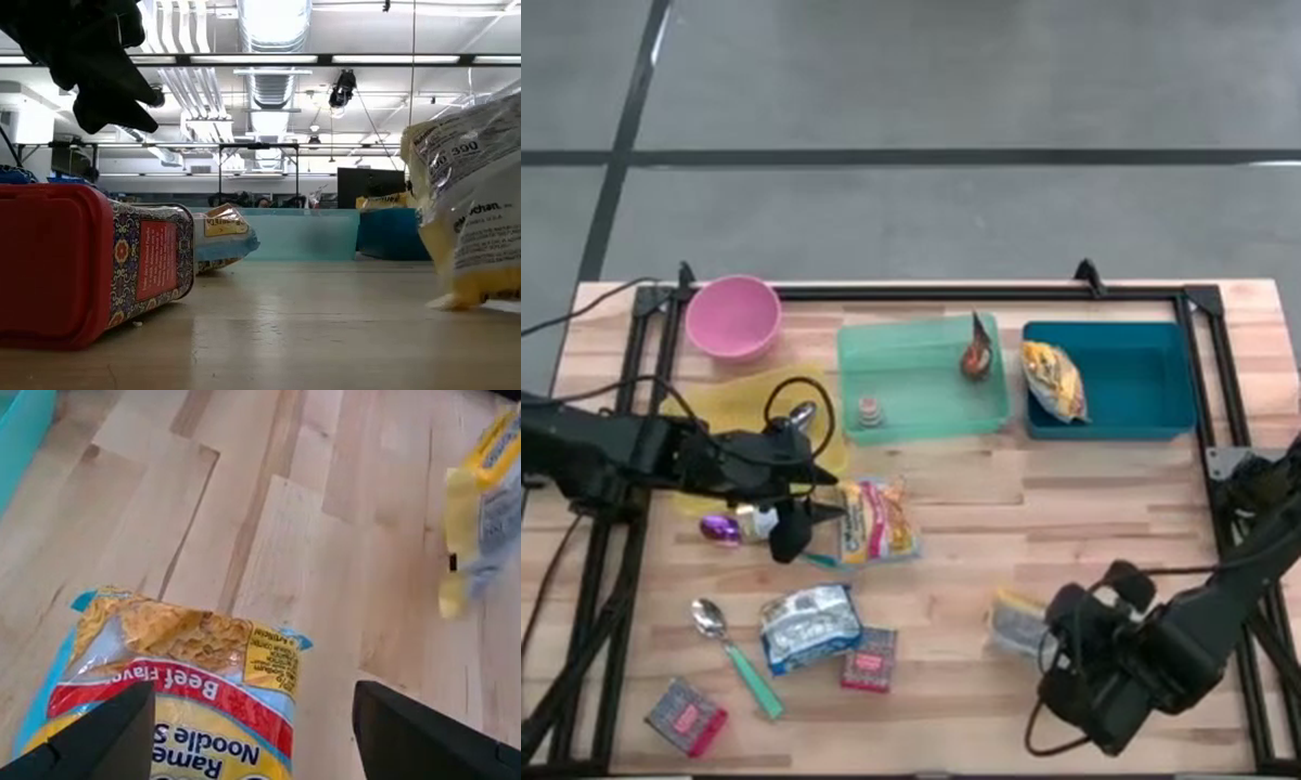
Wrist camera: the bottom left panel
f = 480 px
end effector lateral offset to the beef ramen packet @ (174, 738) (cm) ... left 2.7
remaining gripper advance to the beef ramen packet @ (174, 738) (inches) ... 2.9
